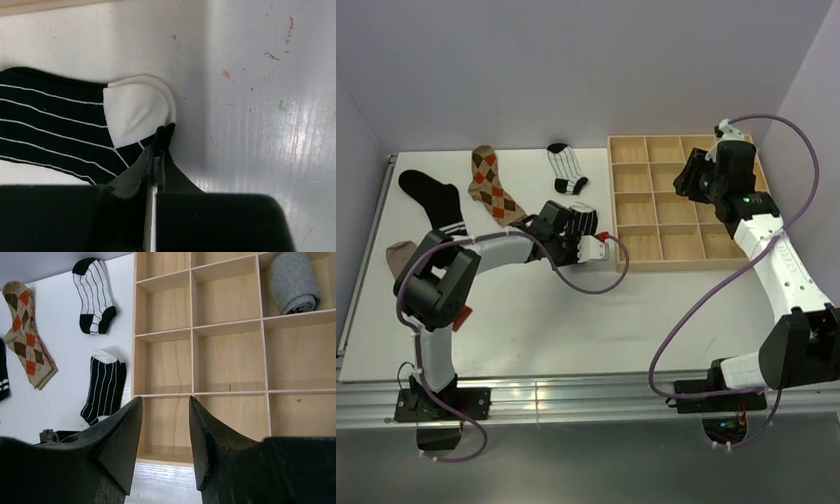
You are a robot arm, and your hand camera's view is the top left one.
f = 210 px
[request] Need to know if the white table near column 252, row 105 is further from the camera than the black pinstriped sock near column 52, row 126.
(a) Yes
(b) No
[reply] b
[request] Need to know if the spot at pixel column 235, row 83 is further from the camera than the spot at pixel column 68, row 41.
(a) No
(b) Yes
[reply] a
[request] I'd like the distance from the camera to the spot at pixel column 179, row 126.
(a) 0.077 meters
(b) 0.146 meters
[reply] b
[request] Report the depth value at the spot at pixel column 181, row 81.
(a) 0.055 meters
(b) 0.087 meters
(c) 0.034 meters
(d) 0.138 meters
[reply] d
[request] Give the depth of the spot at pixel column 218, row 137 relative to the camera.
(a) 0.890 meters
(b) 0.140 meters
(c) 0.480 meters
(d) 0.259 meters
[reply] b
